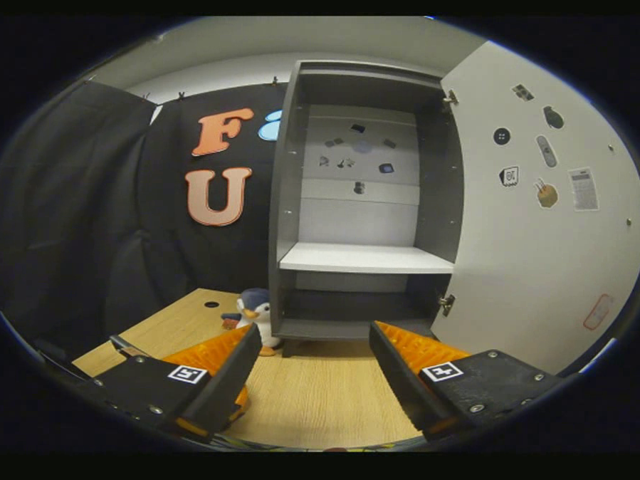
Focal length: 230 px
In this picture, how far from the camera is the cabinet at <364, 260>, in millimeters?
Somewhere near 511 mm.
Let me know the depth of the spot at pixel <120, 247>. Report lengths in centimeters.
Close to 72.9 cm.
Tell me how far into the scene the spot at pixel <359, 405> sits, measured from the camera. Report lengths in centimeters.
That's 32.2 cm.
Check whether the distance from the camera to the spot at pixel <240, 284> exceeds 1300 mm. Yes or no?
no
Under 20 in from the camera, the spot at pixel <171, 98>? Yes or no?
no
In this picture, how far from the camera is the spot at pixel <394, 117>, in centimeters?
That's 68.2 cm.
